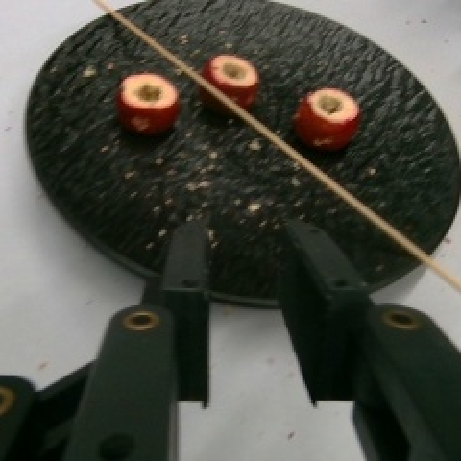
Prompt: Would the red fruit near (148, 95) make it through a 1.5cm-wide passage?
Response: No

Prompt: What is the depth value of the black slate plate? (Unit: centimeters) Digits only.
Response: 18.1

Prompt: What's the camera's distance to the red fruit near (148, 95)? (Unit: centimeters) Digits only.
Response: 20.2

